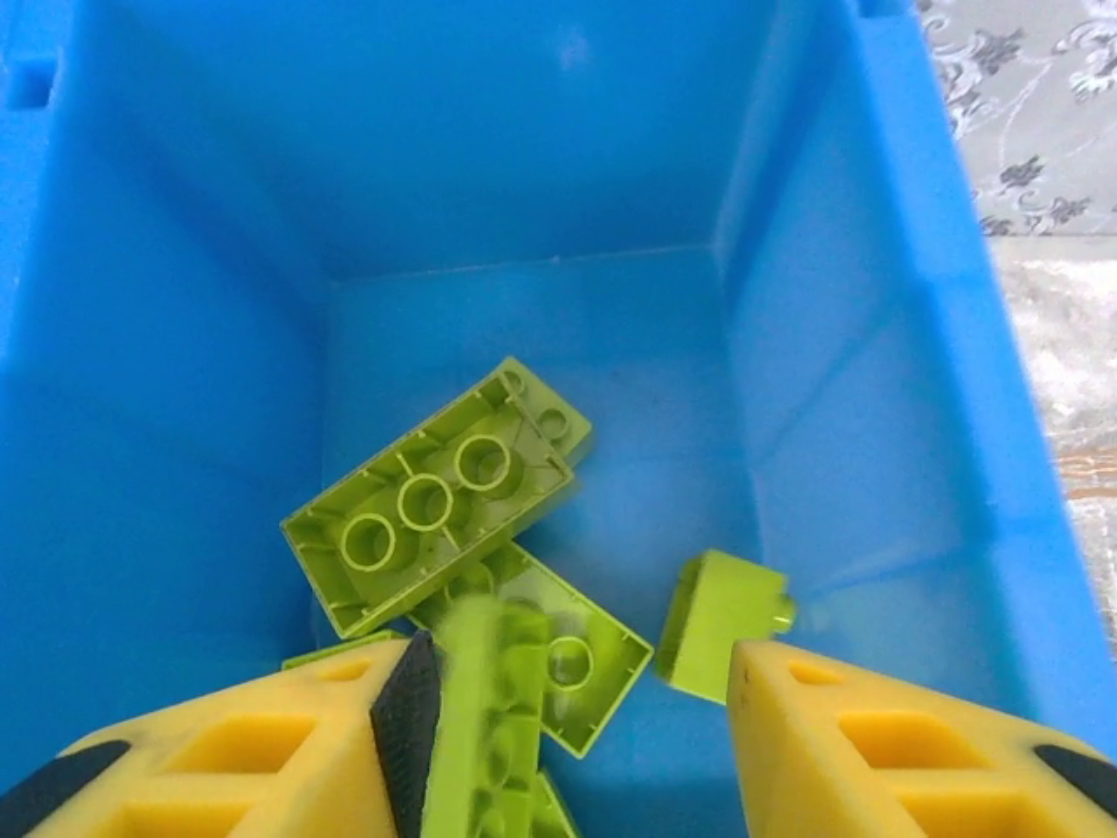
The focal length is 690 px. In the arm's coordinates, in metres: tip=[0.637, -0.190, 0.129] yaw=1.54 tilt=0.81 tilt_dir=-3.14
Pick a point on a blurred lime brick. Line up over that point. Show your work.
Blurred lime brick: at (482, 707)
Going straight down, the gripper lands at: (588, 679)
Offset right in the image ~ -0.023 m
Offset up in the image ~ -0.007 m
Image right, in the arm's axes = (cos(yaw), sin(yaw)) = (cos(1.54), sin(1.54)) = (0.031, 1.000)
Image up, in the arm's axes = (-sin(yaw), cos(yaw)) = (-1.000, 0.031)
Move = offset right * image right + offset up * image up = -0.023 * (0.031, 1.000) + (-0.007) * (-1.000, 0.031) = (0.006, -0.023) m
Target = tip + move = (0.637, -0.190) + (0.006, -0.023) = (0.643, -0.213) m
Distance to move = sqrt(0.006**2 + (-0.023)**2) = 0.024 m
Lined up to begin with (within 0.02 m)? 0.024 >= 0.02, so no
